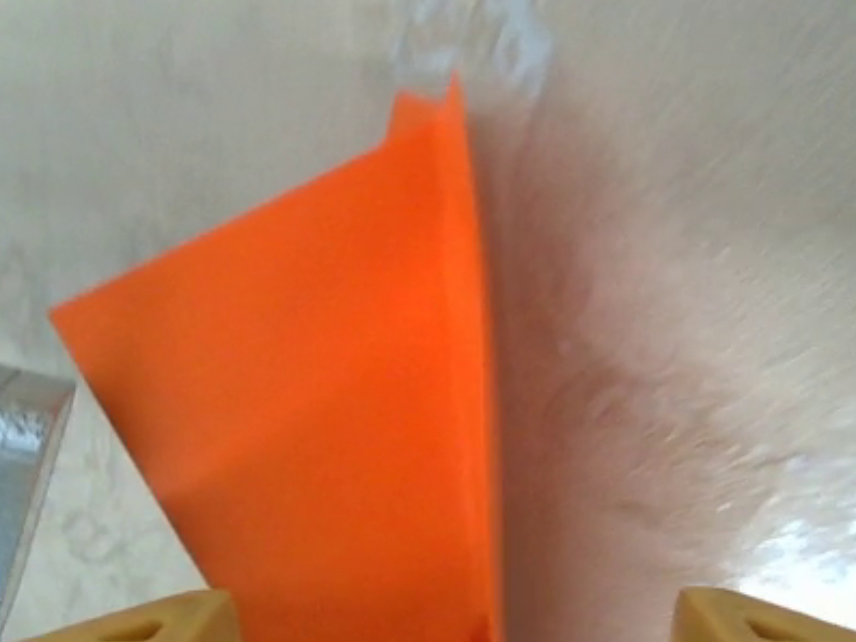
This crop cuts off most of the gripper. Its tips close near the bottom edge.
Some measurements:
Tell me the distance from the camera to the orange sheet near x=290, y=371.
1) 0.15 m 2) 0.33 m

1

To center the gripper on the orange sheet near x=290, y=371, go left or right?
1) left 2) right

1

